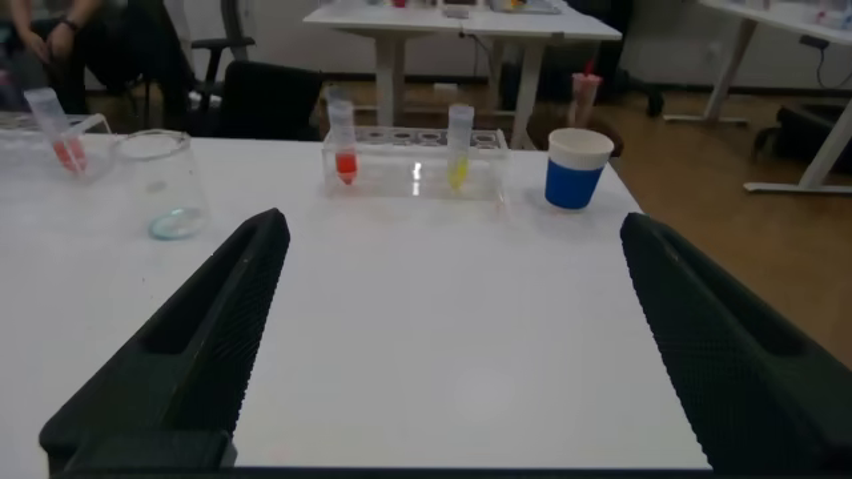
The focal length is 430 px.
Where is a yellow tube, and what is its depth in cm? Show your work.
Pixel: (457, 151)
Edge pixels: (456, 189), (461, 104)
Size in pixels = √((461 - 456)² + (189 - 104)²) = 85 px
Actual size ≈ 11.1 cm
Depth = focal length · actual size / size in pixels = 430 · 11.1 / 85 = 56.2 cm
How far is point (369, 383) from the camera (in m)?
0.357
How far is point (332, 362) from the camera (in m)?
0.373
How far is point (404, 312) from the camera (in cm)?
42.3
